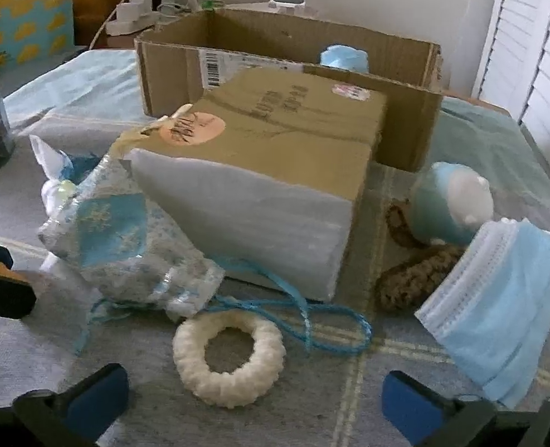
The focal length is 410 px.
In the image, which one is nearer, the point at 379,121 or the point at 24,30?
the point at 379,121

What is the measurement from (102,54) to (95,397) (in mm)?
517

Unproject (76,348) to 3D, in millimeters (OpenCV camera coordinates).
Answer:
(-84, 51, 156)

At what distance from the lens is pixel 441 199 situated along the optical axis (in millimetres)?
191

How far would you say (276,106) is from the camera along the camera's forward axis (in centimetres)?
20.3

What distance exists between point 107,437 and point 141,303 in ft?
0.190

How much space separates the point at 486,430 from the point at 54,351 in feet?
0.532

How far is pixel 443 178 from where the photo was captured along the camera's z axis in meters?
0.195

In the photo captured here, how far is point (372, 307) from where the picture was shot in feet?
0.605

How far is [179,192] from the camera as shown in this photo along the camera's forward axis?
171mm

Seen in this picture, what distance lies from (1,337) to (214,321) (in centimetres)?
10.2

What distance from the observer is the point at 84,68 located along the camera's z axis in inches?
17.95

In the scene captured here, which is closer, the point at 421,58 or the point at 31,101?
the point at 421,58

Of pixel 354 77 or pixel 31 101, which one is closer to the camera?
pixel 354 77

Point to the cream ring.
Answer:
(229, 359)

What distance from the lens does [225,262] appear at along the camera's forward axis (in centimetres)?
18.3

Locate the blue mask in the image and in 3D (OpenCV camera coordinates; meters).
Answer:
(502, 309), at (0.091, 0.031, 0.145)

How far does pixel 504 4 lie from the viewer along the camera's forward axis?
68.4cm

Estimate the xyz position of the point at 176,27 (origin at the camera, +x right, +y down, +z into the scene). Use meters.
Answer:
(-0.084, -0.177, 0.337)
